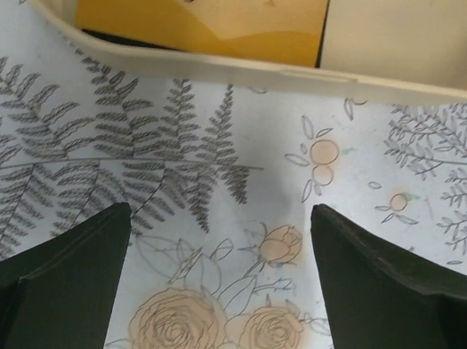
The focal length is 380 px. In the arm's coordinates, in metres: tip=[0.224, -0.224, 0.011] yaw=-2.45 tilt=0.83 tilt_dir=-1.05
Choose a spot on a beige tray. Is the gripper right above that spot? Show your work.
Beige tray: pixel (454, 19)
Spot straight below the gripper: (217, 208)
Offset right in the image ≈ 0.107 m
Offset up in the image ≈ 0.083 m
Image right, in the arm's axes = (cos(yaw), sin(yaw)) = (cos(-2.45), sin(-2.45)) = (-0.770, -0.638)
Image up, in the arm's axes = (-sin(yaw), cos(yaw)) = (0.638, -0.770)
Move = offset right * image right + offset up * image up = 0.107 * (-0.770, -0.638) + 0.083 * (0.638, -0.770) = (-0.029, -0.132) m
Goal = tip + move = (0.224, -0.224) + (-0.029, -0.132) = (0.195, -0.356) m
Length of the move = sqrt((-0.029)^2 + (-0.132)^2) = 0.135 m
Lined up (within 0.02 m)? 0.135 >= 0.02, so no
